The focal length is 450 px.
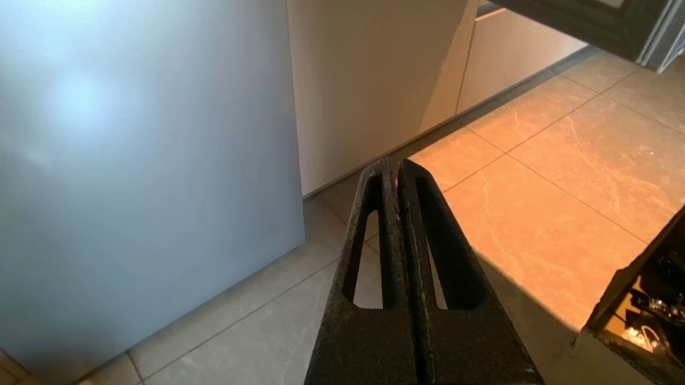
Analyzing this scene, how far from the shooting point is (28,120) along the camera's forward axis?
58.2 cm

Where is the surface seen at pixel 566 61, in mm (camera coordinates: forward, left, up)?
(1787, -922, 537)

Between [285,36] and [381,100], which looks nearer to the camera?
[285,36]

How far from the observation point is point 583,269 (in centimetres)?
109.9

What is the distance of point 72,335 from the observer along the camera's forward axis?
836 mm

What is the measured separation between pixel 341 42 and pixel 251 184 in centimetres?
34.8

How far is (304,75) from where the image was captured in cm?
91.3

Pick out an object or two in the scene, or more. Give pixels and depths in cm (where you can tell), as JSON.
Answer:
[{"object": "grey freezer door", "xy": [100, 145], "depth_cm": 65.8}, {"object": "tiled floor", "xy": [535, 201], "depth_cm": 126.4}, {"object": "cardboard box", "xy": [611, 365]}]

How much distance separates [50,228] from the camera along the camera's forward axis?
2.247 ft

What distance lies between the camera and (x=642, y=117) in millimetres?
1528

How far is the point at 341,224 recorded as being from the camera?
1.19 meters

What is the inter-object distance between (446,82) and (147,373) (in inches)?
40.74

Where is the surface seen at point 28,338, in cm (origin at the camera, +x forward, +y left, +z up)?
(77.6, 53.5, -24.9)

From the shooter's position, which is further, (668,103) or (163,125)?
(668,103)

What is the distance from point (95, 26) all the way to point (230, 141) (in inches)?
11.30

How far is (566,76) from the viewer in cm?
171.3

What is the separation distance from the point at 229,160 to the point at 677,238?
1061mm

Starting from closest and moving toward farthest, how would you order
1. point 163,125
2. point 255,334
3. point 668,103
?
1. point 163,125
2. point 255,334
3. point 668,103
